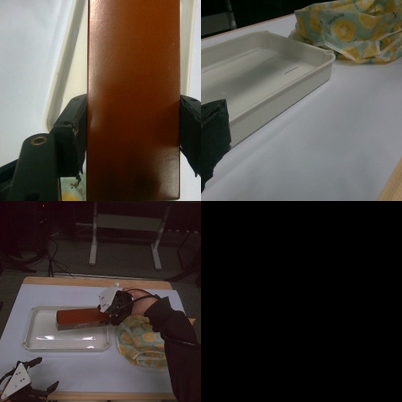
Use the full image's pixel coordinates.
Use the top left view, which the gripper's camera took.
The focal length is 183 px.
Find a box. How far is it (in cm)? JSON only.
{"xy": [132, 96], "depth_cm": 8.8}
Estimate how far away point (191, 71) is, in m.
0.347
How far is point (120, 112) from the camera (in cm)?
8.8
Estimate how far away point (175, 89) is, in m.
0.090
